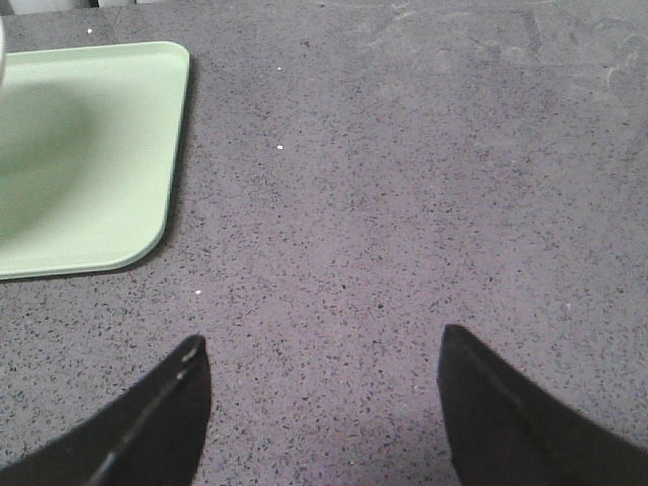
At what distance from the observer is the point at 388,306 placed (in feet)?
1.02

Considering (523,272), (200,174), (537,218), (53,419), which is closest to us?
(53,419)

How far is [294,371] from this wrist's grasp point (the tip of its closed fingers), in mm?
179

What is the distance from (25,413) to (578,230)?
35.8 centimetres

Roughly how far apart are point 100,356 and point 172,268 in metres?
0.07

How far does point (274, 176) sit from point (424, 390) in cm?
19.3

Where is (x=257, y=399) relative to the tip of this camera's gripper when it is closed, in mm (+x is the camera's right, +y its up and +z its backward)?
(-38, -62, -162)

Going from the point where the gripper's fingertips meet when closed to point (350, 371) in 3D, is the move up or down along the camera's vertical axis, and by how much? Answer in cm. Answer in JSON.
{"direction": "down", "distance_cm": 4.8}

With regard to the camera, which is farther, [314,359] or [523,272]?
[523,272]

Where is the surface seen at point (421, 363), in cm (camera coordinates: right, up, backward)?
(5.8, -7.6, -28.6)

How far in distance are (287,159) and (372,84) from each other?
118 mm

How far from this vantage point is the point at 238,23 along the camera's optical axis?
0.53m

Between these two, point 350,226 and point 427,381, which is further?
point 350,226

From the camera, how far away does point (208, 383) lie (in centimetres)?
10.7

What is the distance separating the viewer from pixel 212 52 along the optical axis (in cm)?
49.8

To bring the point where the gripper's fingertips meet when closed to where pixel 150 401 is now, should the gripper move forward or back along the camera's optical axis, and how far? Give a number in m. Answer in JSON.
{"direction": "back", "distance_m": 0.033}

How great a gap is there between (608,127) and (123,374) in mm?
397

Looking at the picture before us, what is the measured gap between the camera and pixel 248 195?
37.4 cm

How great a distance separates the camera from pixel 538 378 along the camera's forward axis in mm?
279

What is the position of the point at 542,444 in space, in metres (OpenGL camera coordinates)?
(0.030, -0.029, -0.068)

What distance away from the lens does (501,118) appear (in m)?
0.41

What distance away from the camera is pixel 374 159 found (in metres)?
0.39

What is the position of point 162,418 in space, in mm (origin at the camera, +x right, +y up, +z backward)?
(-26, -31, -83)

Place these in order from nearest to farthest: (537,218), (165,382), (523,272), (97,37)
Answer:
1. (165,382)
2. (523,272)
3. (537,218)
4. (97,37)

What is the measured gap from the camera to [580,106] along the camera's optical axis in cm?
41.7

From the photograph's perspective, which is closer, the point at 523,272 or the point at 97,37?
the point at 523,272

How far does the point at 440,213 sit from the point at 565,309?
0.330 feet
